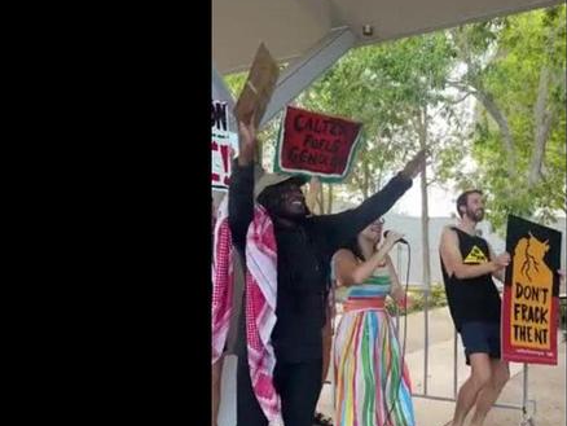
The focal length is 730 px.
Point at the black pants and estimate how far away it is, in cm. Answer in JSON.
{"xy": [293, 413], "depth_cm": 388.7}
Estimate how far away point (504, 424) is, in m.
4.103
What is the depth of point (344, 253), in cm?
400.5
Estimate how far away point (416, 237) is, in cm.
396.8
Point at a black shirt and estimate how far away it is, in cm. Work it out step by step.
Pixel: (304, 262)
Endpoints: (281, 360), (317, 215)
Span in the image = √((317 − 281)² + (360 − 215)²) = 149 px
Actual span ≈ 80.0 cm
Depth = focal length × actual span ÷ span in the image = 730 × 80.0 ÷ 149 = 391.9 cm
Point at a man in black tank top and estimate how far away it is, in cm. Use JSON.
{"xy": [473, 320], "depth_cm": 400.5}
